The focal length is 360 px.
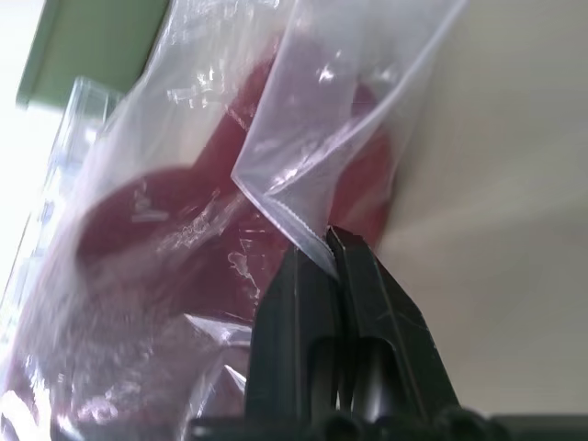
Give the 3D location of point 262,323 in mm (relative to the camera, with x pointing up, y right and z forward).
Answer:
(-18, -5, 64)

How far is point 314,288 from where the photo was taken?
2.71 inches

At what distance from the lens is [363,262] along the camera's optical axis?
2.93 inches

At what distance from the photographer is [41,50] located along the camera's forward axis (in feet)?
1.483

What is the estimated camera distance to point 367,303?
0.066 m

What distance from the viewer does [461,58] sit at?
0.129 meters

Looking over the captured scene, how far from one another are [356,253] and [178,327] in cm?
6.5

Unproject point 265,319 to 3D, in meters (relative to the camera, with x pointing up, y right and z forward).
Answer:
(-0.018, -0.005, 0.065)

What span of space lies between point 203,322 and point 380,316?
0.217 feet

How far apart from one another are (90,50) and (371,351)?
1.841 feet

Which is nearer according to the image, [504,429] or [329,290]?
[504,429]

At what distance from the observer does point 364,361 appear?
6.3cm

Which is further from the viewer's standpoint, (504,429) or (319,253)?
(319,253)

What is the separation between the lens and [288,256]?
0.260ft

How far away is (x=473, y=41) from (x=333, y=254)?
102 mm

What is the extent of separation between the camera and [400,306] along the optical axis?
0.219 feet

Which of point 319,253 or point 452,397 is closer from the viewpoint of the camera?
point 452,397
